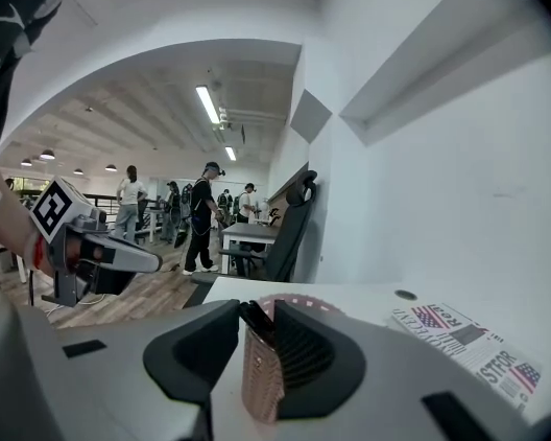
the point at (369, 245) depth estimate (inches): 26.5
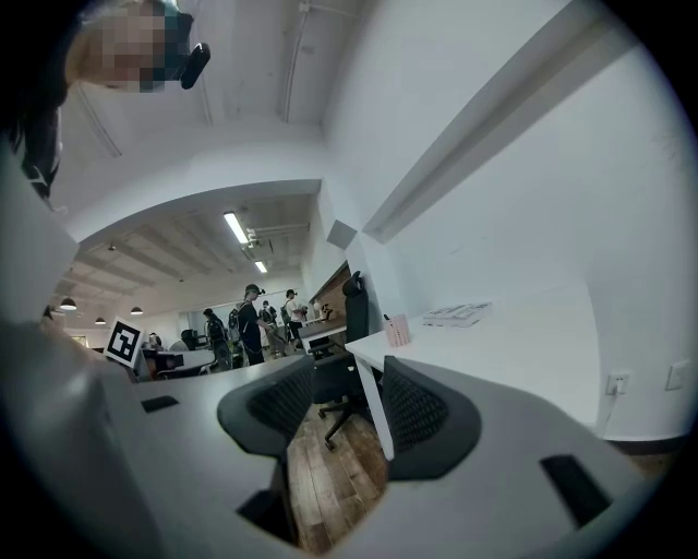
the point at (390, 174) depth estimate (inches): 32.9
